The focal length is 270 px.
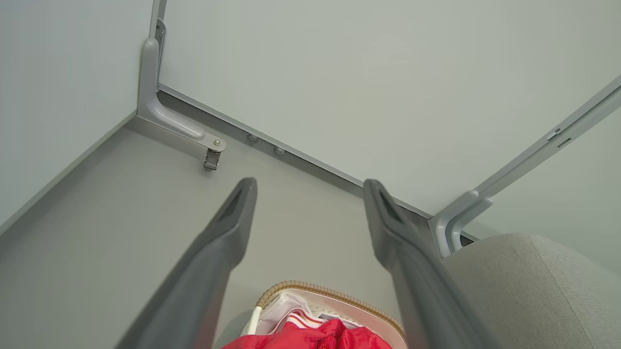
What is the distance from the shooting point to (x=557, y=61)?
0.560 metres

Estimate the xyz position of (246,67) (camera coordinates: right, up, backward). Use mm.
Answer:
(-150, 255, -623)

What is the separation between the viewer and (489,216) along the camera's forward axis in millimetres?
893

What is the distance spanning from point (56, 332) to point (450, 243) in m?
0.978

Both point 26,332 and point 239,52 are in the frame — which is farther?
point 239,52

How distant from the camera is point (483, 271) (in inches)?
22.85

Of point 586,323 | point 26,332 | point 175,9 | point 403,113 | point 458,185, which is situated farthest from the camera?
point 458,185

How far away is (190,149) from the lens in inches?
26.97

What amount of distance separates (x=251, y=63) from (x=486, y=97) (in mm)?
553

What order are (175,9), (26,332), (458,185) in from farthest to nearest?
1. (458,185)
2. (175,9)
3. (26,332)

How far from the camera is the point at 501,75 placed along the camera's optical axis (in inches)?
23.20

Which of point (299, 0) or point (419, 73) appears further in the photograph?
point (419, 73)

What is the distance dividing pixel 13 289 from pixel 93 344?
0.145 meters

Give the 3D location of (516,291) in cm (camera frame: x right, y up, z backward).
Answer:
(39.5, -22.4, -50.9)

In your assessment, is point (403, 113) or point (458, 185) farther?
point (458, 185)

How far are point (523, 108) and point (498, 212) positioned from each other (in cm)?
38.3

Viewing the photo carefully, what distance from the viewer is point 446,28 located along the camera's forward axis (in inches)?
21.13

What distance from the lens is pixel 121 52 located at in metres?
0.425

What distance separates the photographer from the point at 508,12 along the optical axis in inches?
19.99

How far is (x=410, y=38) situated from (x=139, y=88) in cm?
57.5

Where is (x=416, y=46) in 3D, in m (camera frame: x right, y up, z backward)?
(0.225, 0.271, -0.565)

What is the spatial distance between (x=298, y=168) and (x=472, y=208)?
0.566 m

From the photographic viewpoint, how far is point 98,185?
1.684ft
